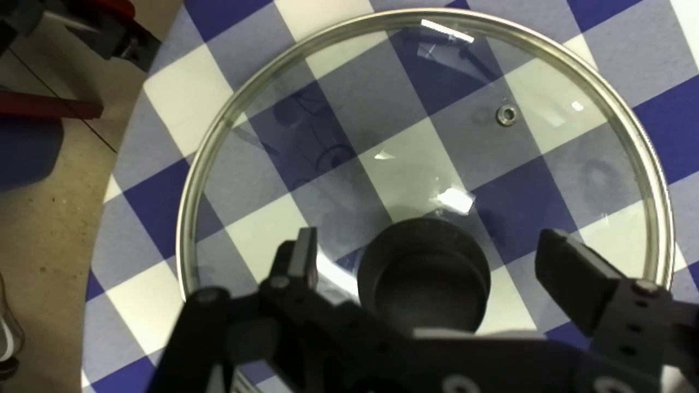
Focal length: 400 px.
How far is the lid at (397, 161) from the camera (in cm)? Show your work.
True size ≈ 22.3 cm
Opposite edges: (205, 137), (667, 196)
Size in the image = √((667 − 205)² + (196 − 137)²) = 466 px
Distance = focal length × true size / size in the image = 400 × 22.3 / 466 = 19.1 cm
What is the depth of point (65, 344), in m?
1.00
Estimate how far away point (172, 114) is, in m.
0.20
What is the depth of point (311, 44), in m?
0.19
